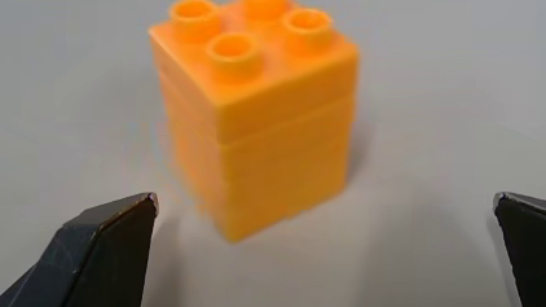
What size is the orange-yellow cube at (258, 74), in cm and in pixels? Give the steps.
Actual size ~ 4.9 cm
Endpoints: (237, 0), (297, 212)
Size in the image = sqrt((297 - 237)**2 + (212 - 0)**2) = 220 px
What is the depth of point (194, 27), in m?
0.100
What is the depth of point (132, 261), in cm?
8.5
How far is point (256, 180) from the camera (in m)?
0.107
